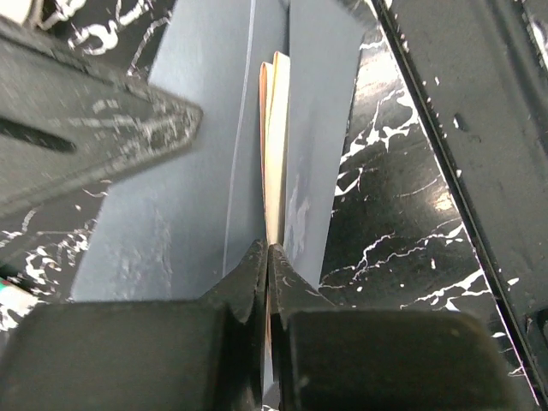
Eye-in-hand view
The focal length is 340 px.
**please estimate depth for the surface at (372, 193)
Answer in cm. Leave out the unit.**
22.9

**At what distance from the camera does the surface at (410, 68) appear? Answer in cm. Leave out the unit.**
20.5

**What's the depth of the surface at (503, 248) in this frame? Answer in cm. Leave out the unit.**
21.3

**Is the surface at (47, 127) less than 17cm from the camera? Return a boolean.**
true

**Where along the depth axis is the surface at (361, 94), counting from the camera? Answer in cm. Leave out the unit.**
21.6

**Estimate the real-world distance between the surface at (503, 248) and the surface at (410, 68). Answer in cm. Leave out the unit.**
13.0

